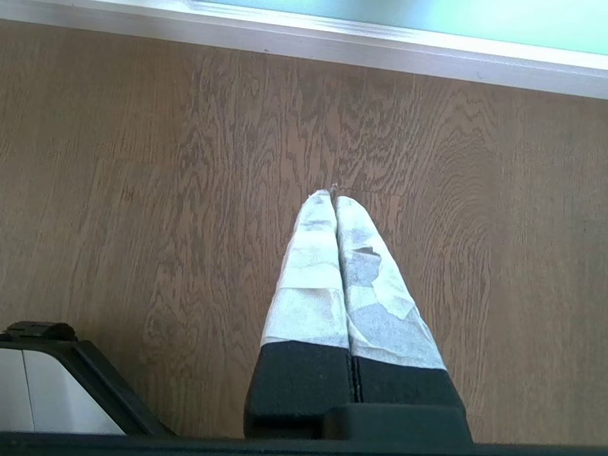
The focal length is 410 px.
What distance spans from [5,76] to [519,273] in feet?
3.037

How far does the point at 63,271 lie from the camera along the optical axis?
0.625 meters

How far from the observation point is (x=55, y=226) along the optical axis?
2.088 ft

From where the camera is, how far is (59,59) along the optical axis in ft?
2.247

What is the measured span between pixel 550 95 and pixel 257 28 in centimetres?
52.2

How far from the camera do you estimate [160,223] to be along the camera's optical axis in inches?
25.51

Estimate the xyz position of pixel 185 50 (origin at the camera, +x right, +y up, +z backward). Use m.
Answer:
(-0.205, 0.307, -0.700)

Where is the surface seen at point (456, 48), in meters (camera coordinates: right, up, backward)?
(0.243, 0.286, -0.653)

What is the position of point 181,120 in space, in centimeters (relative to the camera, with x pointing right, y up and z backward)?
(-20.6, 18.1, -67.9)

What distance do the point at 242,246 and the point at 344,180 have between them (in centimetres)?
19.9

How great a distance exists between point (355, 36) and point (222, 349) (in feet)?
1.760

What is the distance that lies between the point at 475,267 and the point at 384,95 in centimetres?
32.7

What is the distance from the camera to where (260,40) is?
0.684 meters

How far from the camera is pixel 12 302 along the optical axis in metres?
0.612

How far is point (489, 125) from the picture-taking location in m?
0.709

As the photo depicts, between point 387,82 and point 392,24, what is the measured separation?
0.305 ft

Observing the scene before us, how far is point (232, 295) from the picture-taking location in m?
0.637

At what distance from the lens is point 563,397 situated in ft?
2.159
